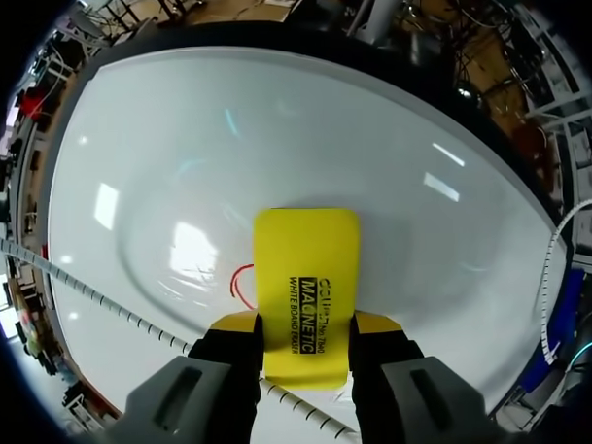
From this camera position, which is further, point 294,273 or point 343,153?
point 343,153

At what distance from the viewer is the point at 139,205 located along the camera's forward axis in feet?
0.40

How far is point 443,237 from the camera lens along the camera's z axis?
0.11 m

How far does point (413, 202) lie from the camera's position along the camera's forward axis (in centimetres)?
11.3

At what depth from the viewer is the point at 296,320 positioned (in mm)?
89

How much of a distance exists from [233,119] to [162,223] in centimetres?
8.5

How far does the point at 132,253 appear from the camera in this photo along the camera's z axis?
0.12 meters

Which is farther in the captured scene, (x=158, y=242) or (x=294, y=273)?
(x=158, y=242)

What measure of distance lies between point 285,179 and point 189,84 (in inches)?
4.51

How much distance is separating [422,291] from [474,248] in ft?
0.19

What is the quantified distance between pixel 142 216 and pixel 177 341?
0.330 feet

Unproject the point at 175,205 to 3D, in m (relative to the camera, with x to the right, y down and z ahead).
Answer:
(-0.081, -0.011, 0.120)

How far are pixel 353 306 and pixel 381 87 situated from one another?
0.14 meters

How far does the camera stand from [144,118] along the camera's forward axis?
4.72 inches

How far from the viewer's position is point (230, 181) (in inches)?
4.64

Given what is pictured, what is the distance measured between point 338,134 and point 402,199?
56 mm

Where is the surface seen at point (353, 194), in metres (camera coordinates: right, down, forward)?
(0.033, -0.016, 0.115)

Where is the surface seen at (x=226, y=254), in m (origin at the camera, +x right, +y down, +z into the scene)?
(-0.043, 0.019, 0.119)

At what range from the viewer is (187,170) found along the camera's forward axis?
11.9 centimetres

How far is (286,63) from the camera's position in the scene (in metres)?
0.11
